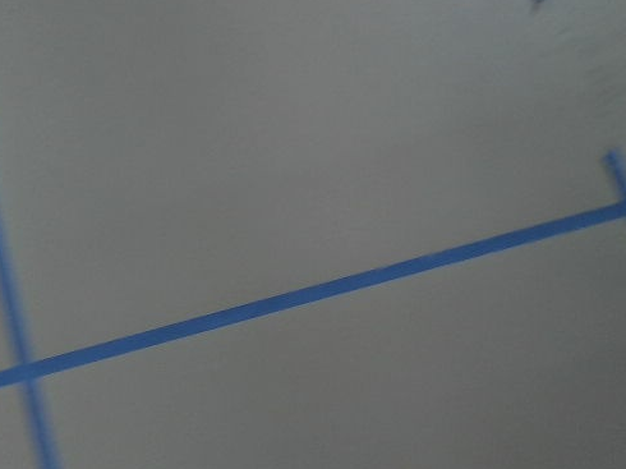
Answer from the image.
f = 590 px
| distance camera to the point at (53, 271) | 0.38 m. |
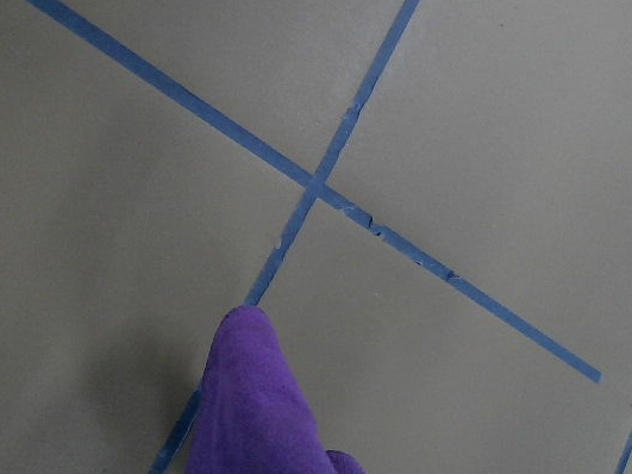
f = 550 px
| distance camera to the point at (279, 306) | 0.36 m. |
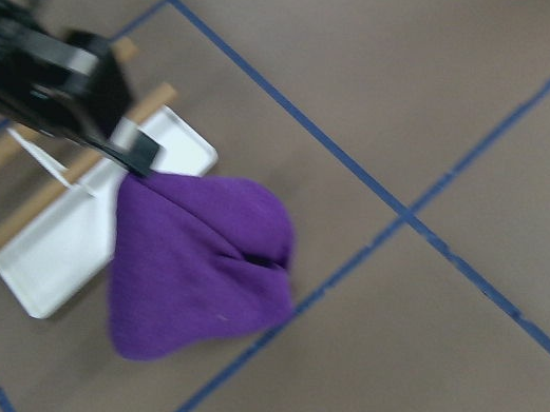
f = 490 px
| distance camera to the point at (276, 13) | 0.58 m. |
